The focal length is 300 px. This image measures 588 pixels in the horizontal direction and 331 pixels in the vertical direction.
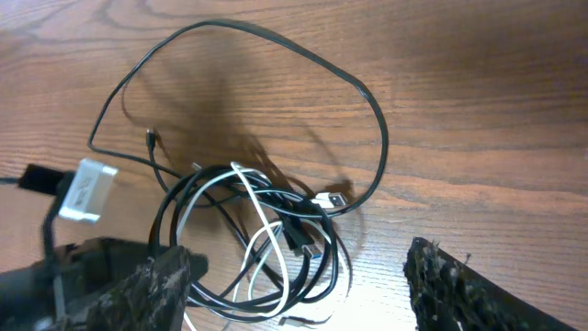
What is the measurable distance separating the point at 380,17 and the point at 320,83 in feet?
0.258

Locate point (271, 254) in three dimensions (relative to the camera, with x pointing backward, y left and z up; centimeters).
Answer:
(-29.6, 1.9, -8.9)

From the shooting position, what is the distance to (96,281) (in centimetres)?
19.7

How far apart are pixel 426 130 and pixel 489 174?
0.186 ft

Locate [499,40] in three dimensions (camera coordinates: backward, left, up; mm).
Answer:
(-230, -162, 96)

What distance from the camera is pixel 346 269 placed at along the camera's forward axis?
0.865 feet

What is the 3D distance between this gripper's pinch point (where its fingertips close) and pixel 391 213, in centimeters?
17.9

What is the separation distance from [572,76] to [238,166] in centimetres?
27.3

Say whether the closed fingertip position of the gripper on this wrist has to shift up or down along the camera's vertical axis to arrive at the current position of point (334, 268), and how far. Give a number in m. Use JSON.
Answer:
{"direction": "down", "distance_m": 0.055}

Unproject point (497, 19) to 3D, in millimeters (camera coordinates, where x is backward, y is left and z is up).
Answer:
(-231, -162, 113)

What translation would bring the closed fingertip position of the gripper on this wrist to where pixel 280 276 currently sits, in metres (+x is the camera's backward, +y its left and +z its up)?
(-0.194, 0.010, -0.074)

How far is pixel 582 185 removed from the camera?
0.203 metres

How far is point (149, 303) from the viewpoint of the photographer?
7.3 centimetres

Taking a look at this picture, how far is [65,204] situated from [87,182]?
0.062 ft

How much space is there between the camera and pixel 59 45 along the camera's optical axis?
18.83 inches

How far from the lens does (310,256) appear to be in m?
0.263

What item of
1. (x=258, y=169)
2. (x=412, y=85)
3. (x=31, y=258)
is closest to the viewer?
(x=412, y=85)

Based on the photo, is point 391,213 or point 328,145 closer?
point 391,213

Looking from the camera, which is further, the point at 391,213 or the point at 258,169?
the point at 258,169

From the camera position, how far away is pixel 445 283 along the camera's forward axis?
0.242 feet

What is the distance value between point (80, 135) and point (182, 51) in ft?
0.705

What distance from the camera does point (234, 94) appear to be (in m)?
0.328

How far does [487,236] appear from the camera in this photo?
22.3 centimetres

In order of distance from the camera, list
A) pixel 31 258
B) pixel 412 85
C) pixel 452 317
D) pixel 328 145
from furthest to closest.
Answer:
1. pixel 31 258
2. pixel 328 145
3. pixel 412 85
4. pixel 452 317

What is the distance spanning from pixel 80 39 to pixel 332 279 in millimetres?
506

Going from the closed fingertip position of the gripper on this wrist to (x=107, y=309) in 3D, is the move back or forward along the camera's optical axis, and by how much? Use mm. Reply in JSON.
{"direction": "back", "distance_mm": 35}

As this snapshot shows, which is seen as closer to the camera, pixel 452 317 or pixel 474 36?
pixel 452 317
